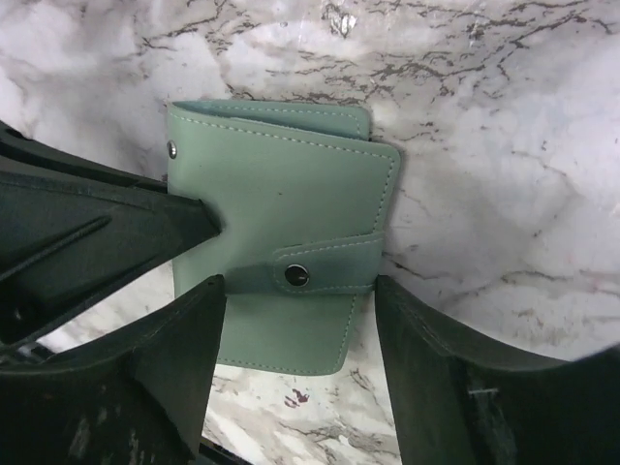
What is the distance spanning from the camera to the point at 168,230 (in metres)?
0.139

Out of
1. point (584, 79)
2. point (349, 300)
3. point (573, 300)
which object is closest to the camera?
point (584, 79)

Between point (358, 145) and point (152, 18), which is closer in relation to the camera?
point (358, 145)

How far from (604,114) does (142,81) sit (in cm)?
17.8

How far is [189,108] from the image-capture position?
0.447 feet

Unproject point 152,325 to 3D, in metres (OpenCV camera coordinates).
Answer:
(-0.040, 0.023, 0.095)

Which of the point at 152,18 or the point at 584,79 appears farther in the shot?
the point at 152,18

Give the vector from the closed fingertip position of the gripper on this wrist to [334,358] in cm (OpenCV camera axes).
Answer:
(1.5, 3.4, 1.4)

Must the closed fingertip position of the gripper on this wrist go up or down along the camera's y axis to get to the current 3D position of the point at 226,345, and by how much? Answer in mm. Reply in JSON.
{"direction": "down", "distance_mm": 29}

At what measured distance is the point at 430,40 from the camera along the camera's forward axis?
0.367 ft

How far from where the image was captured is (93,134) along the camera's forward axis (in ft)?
0.682

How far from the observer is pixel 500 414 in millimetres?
52

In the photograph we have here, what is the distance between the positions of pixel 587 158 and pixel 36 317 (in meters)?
0.187

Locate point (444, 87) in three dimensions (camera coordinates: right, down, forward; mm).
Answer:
(40, -45, 115)

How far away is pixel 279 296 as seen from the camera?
0.153 m

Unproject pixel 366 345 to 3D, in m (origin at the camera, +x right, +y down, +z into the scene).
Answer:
(0.024, 0.050, 0.173)

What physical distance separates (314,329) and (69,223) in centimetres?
9.9

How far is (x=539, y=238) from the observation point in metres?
0.119

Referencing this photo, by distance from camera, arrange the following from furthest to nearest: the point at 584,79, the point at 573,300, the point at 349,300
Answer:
1. the point at 349,300
2. the point at 573,300
3. the point at 584,79

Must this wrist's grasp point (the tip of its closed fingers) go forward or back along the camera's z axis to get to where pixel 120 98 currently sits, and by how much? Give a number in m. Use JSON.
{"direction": "forward", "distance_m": 0.037}

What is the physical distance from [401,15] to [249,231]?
8.8 centimetres

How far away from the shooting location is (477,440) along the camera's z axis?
0.197ft

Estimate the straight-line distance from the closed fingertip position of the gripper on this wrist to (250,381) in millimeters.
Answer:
111

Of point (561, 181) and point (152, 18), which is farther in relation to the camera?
point (152, 18)

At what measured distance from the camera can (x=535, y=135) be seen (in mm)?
109

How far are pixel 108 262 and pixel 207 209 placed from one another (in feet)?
0.132

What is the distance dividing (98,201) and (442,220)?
119 mm
